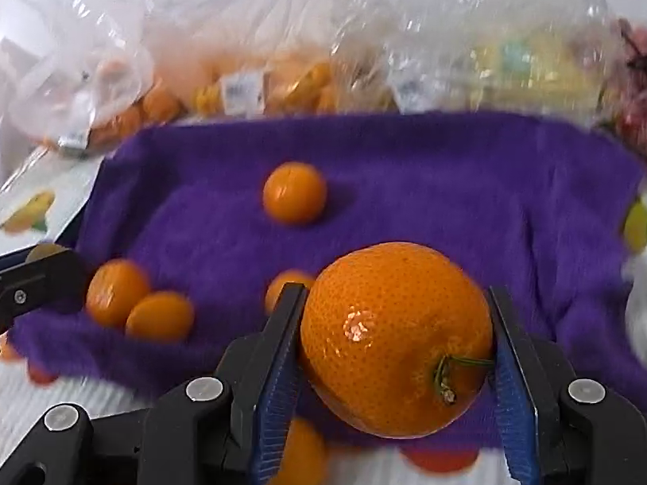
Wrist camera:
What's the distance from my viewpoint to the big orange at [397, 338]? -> approx. 95 mm
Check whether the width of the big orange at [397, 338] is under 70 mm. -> yes
